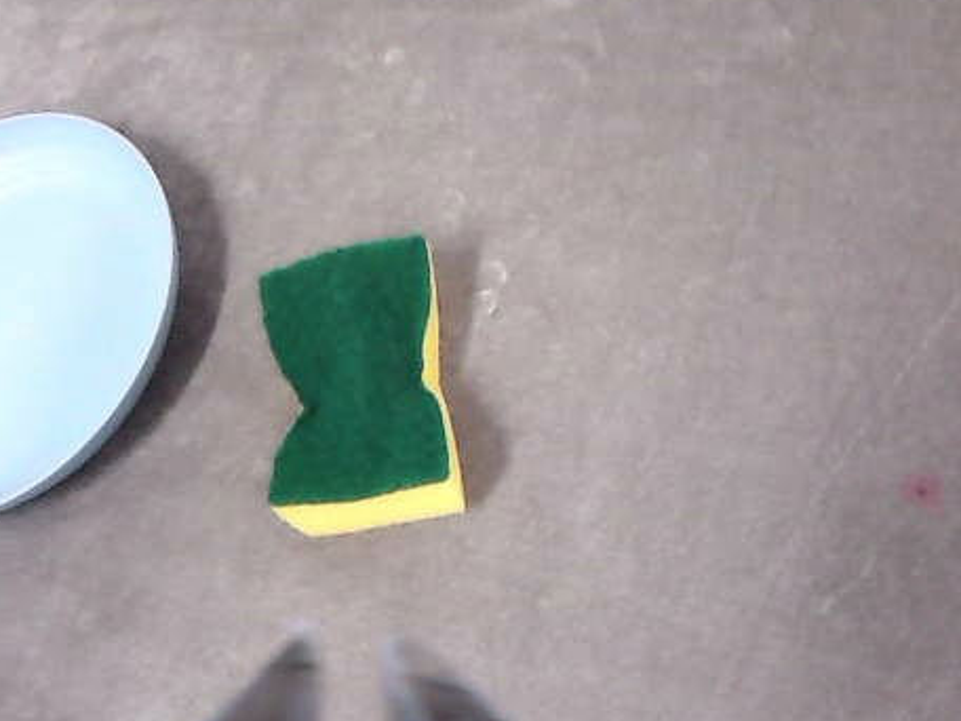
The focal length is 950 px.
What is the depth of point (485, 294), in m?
0.37
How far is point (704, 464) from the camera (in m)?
0.32
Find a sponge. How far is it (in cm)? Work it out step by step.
Position in the image: (367, 458)
Opposite edges: (333, 251), (371, 527)
Span in the image = √((371 - 333)² + (527 - 251)²) = 279 px
Physical span ≈ 10.4 cm
Distance = focal length · physical span / span in the image = 950 · 10.4 / 279 = 35.4 cm
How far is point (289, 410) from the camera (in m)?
0.38
